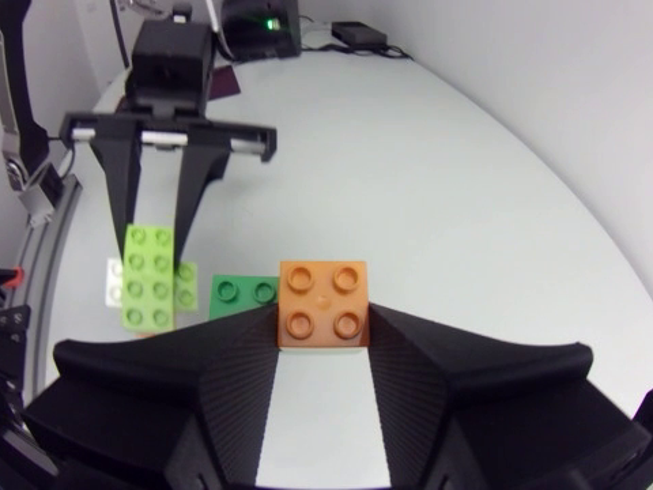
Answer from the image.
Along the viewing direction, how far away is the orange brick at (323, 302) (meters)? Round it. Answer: Approximately 0.11 m.
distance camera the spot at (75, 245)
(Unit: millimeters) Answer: Looks like 359 mm.
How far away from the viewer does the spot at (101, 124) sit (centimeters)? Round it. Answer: Roughly 15 cm.
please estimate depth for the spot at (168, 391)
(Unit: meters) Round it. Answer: The camera is 0.04 m from the spot at (168, 391).
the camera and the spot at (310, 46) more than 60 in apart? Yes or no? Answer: No
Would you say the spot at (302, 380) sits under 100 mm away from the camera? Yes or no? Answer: No
